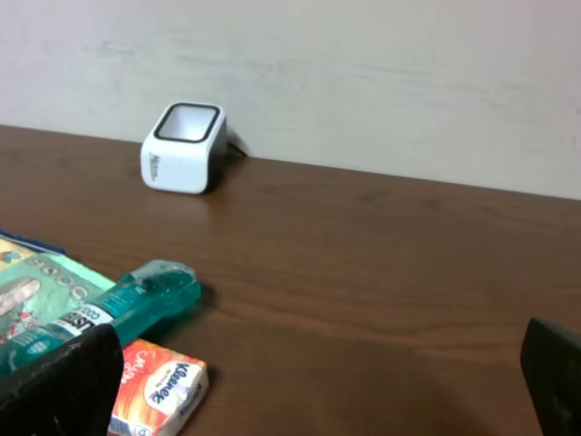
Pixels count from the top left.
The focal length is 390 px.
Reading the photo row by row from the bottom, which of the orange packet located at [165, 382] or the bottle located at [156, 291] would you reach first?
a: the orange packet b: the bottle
a

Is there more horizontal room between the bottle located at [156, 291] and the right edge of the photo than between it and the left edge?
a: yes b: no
a

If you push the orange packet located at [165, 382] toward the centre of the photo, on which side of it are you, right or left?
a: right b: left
b

